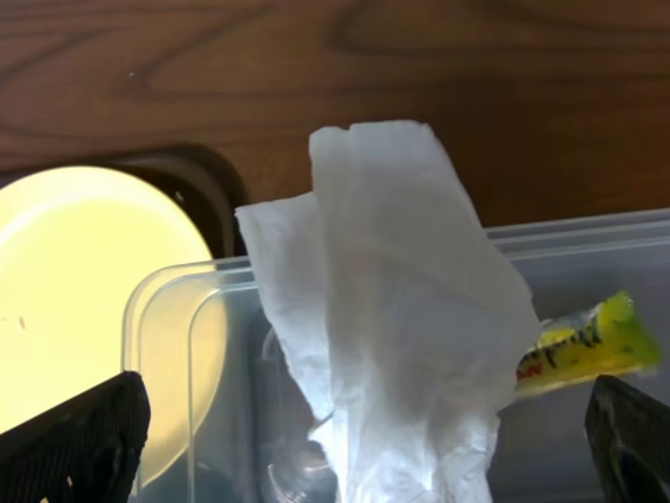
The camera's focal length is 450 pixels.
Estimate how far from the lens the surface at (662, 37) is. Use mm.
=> 244 mm
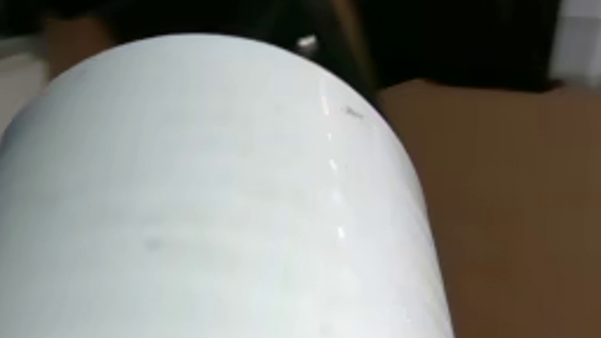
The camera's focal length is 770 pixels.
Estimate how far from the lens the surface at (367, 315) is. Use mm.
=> 85 mm
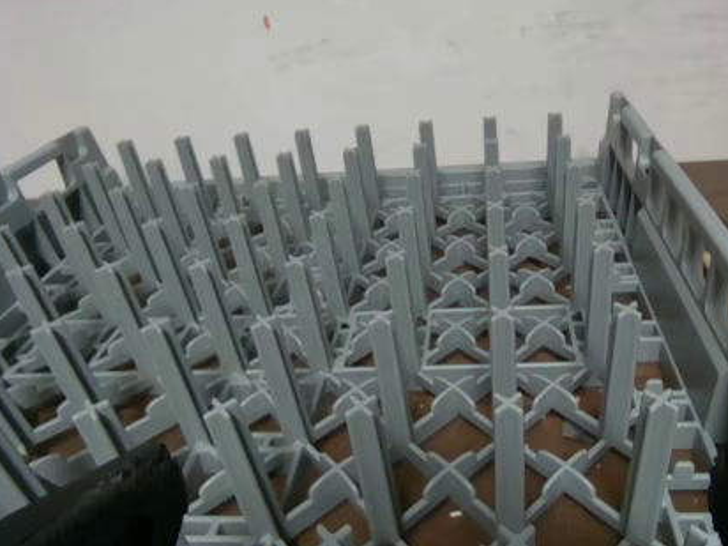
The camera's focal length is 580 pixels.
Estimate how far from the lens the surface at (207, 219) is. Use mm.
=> 478 mm
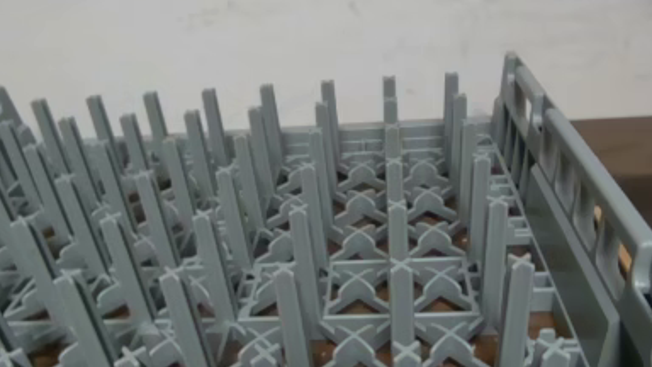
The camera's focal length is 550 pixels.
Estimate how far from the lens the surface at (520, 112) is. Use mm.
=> 434 mm
